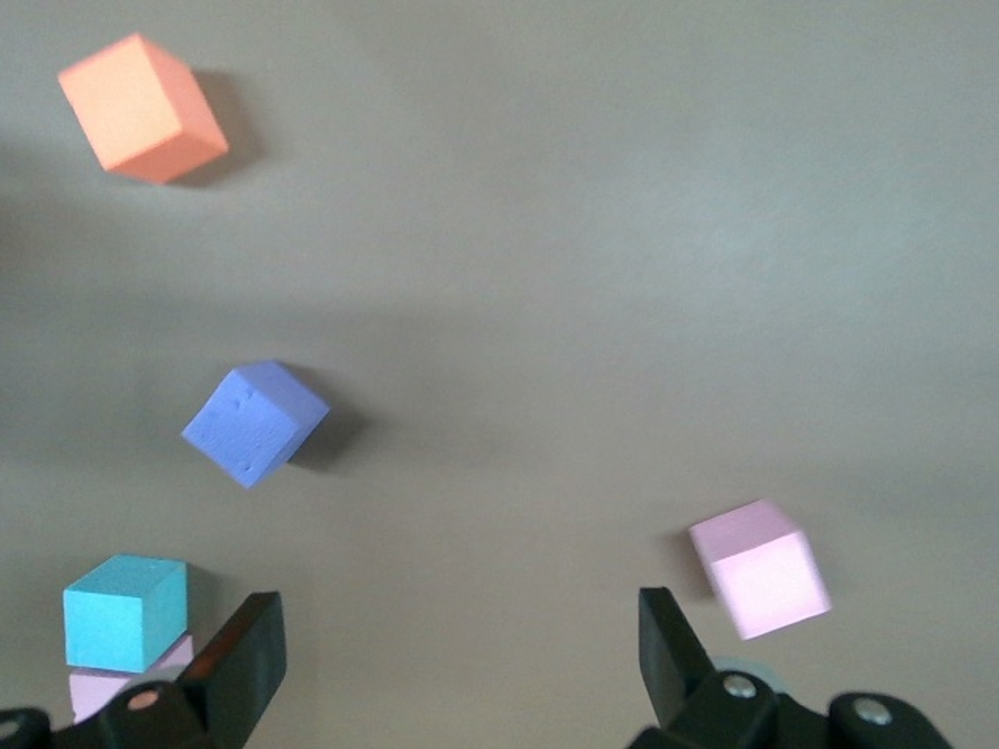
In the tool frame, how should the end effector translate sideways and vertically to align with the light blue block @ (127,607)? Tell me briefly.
Shift 26.0 centimetres to the left and 13.9 centimetres down.
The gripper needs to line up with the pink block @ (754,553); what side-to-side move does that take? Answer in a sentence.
I need to move sideways to line up with the pink block @ (754,553), and the move is 18.0 centimetres to the right.
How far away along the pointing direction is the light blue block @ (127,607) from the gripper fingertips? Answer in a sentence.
The axial distance from the jaws to the light blue block @ (127,607) is 25.9 centimetres.
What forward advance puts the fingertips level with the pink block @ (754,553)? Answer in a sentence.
Measured along the approach axis, the fingertips are short of the pink block @ (754,553) by 22.5 centimetres.
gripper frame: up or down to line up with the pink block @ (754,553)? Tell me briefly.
It's down.
